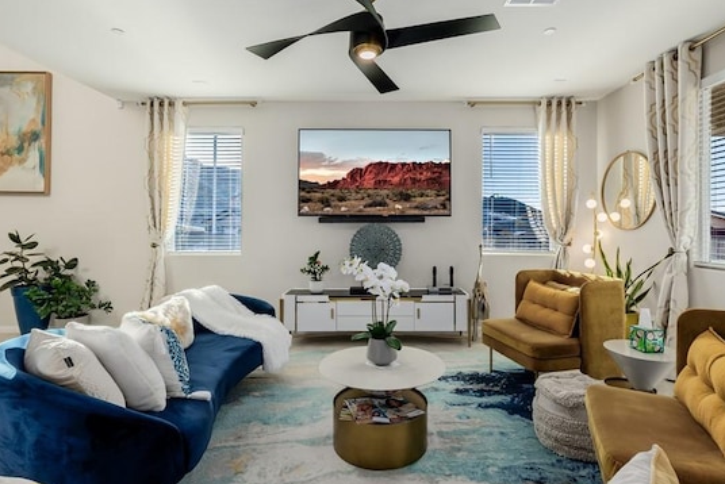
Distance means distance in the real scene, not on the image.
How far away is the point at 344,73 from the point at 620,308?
3.00 meters

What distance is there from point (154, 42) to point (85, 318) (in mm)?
3118

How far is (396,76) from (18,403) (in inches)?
139

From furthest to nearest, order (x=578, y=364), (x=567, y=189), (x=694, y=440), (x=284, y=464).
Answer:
(x=567, y=189) → (x=578, y=364) → (x=284, y=464) → (x=694, y=440)

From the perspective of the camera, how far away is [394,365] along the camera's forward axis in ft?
7.73

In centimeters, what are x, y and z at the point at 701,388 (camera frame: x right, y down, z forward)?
(142, 61, 169)

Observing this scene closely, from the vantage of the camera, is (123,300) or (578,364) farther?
(123,300)

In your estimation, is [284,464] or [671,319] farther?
[671,319]

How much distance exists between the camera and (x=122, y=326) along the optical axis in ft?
7.14

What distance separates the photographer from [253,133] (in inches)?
183

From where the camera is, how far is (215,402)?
2175 mm

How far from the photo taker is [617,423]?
1658 millimetres

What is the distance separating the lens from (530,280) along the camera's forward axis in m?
3.46

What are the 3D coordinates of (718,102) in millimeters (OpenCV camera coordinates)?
(2734, -1075, 3016)

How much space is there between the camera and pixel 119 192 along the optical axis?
4.63 m

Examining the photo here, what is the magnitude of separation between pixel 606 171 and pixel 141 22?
15.1 feet

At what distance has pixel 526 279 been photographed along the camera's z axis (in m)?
3.49

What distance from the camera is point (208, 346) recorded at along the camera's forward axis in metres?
2.84

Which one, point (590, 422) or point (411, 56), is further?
point (411, 56)

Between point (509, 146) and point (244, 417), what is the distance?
13.0ft

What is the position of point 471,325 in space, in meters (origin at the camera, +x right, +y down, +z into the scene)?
(1.18, 0.89, 4.34)

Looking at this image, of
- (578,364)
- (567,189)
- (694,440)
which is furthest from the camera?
(567,189)

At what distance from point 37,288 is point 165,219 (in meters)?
1.38
